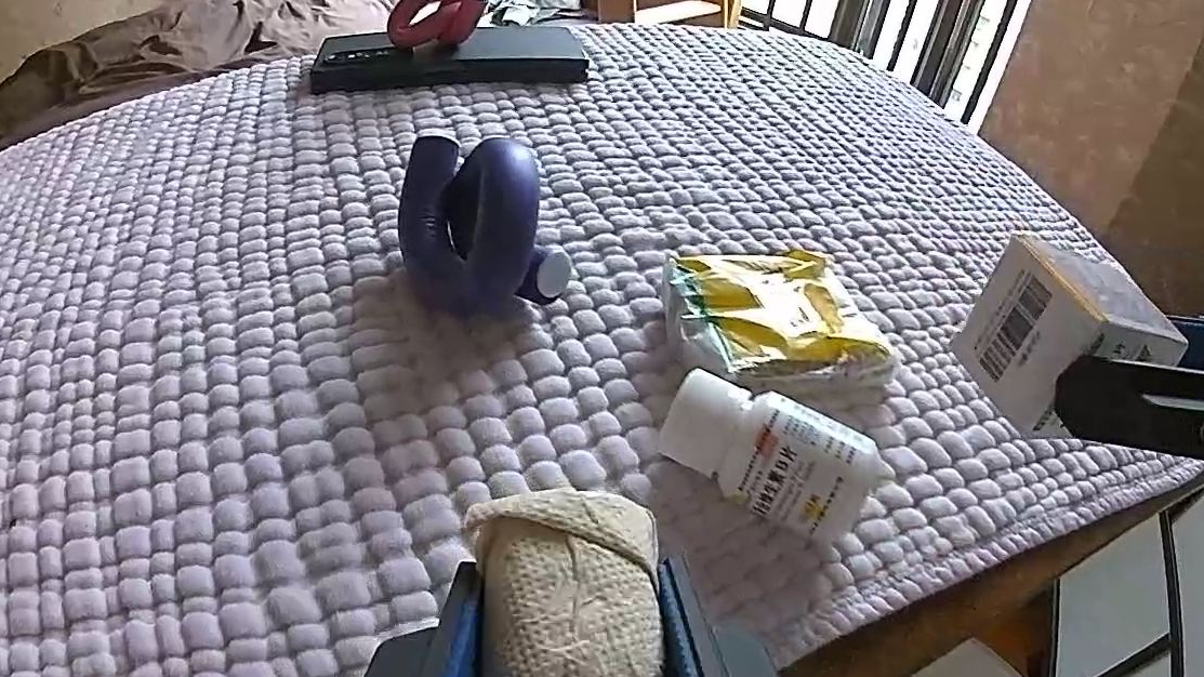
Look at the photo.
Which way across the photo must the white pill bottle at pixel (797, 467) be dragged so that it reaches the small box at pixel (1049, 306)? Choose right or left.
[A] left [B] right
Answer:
B
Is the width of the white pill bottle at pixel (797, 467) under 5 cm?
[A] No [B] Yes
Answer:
B
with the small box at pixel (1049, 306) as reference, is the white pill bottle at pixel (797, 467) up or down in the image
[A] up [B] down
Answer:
B
